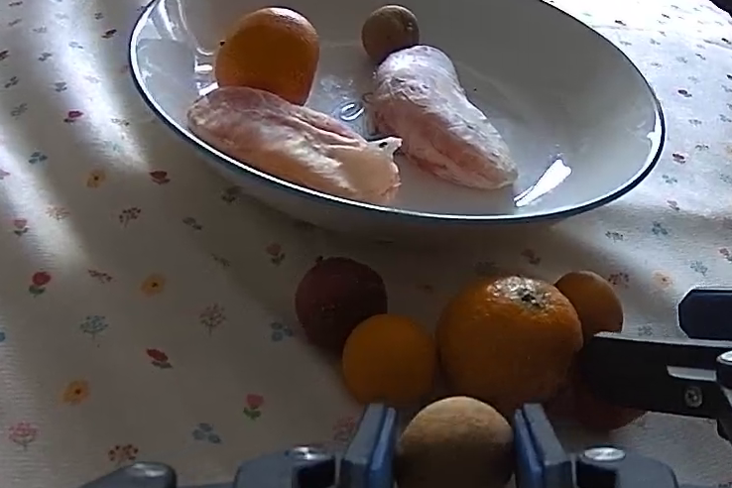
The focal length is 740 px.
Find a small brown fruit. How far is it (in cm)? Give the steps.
Position in the image: (336, 295)
Edge pixels: (303, 331), (371, 268)
Size in the image = √((371 − 303)² + (331 − 268)²) = 93 px
Actual size ≈ 2.6 cm
Depth = focal length × actual size ÷ size in the image = 740 × 2.6 ÷ 93 = 20.7 cm
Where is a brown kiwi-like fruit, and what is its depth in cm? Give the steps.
Position in the image: (392, 31)
Edge pixels: (362, 43), (416, 17)
Size in the image = √((416 − 362)² + (43 − 17)²) = 60 px
Actual size ≈ 2.7 cm
Depth = focal length × actual size ÷ size in the image = 740 × 2.7 ÷ 60 = 33.3 cm
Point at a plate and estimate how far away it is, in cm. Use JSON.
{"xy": [578, 115], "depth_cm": 31.2}
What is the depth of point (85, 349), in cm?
18.4
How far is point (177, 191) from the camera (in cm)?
24.0
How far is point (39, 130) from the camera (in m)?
0.247
